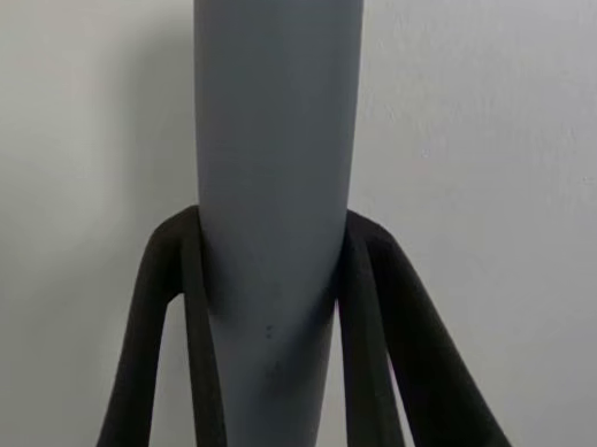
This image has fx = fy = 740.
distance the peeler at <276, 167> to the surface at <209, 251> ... 2.0 cm
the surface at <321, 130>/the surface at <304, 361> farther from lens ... the surface at <304, 361>
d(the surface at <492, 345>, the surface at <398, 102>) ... 5.6 cm
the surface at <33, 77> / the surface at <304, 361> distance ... 7.9 cm
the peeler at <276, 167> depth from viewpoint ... 10.5 cm
